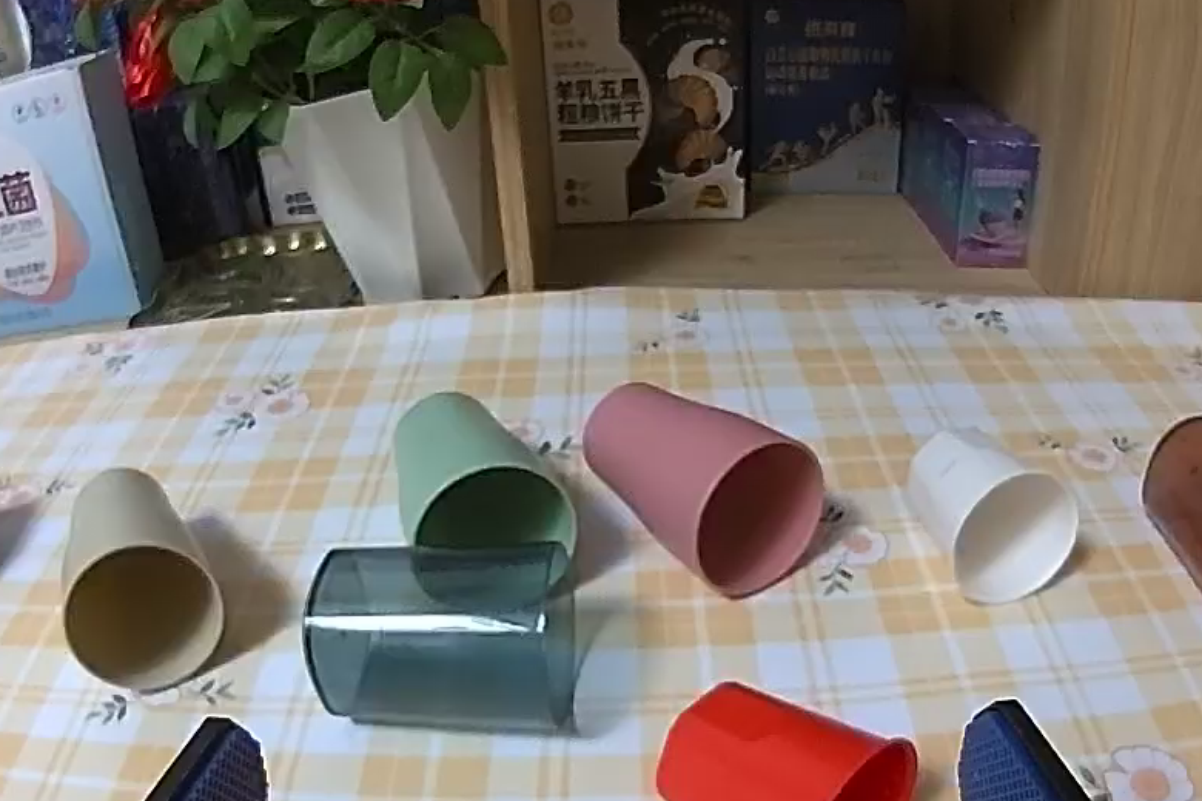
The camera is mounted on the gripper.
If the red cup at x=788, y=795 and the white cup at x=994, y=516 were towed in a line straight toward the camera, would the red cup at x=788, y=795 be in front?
yes
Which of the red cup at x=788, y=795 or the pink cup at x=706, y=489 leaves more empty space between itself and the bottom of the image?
the pink cup
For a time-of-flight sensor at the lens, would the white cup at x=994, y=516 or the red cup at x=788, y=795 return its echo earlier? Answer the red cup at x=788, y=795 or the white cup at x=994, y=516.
the red cup
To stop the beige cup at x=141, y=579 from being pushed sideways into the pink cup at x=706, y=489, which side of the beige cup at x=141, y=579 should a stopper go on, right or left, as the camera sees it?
right
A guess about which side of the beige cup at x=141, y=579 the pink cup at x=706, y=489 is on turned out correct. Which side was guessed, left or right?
right
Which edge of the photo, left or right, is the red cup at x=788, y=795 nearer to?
right
